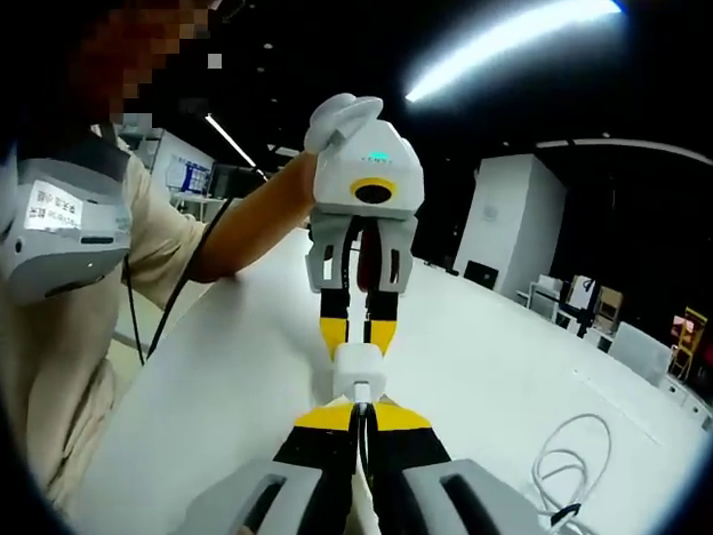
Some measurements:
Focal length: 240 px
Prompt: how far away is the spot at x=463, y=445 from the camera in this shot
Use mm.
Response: Approximately 126 mm.

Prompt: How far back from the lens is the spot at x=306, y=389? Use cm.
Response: The depth is 15.8 cm.

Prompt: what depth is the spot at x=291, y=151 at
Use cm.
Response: Maybe 505.8 cm.

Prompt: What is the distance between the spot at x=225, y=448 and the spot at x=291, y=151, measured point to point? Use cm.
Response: Just about 589.0 cm.

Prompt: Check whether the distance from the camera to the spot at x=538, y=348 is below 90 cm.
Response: yes

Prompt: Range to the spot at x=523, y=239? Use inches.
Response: 92.1 in from the camera.

